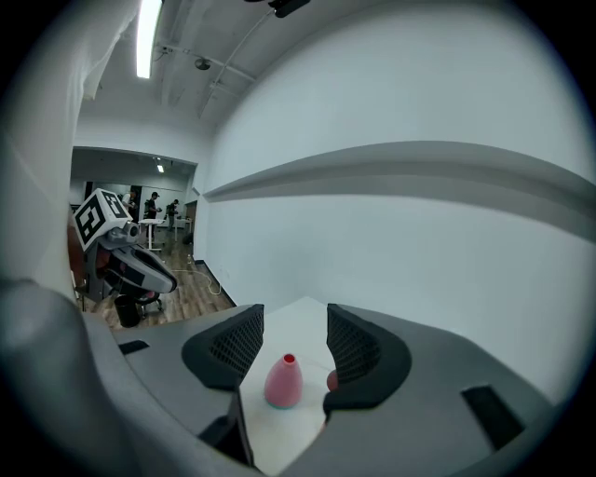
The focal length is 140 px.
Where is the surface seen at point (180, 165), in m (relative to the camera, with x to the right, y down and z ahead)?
(-3.915, -2.483, 3.675)

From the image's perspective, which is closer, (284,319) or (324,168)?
(284,319)

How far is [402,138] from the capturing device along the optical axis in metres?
0.37

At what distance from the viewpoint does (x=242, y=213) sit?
4.833 feet

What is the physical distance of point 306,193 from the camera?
85.7cm

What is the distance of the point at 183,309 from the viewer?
4.391 ft

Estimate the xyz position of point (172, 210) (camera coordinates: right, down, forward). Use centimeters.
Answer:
(-415.0, -96.5, 383.3)

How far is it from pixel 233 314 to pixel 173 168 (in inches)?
229.46

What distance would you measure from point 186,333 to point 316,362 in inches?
17.21

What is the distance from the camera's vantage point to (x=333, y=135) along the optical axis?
0.56 m

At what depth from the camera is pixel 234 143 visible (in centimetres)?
146.2

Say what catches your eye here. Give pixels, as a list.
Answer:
- container [284,381]

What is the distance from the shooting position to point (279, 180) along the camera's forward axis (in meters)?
1.05

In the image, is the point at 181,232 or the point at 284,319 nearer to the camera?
the point at 284,319

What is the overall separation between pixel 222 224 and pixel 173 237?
13.877 ft

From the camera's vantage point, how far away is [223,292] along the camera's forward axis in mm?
1925

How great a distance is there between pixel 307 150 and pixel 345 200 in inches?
13.00

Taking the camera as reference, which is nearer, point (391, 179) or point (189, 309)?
point (391, 179)
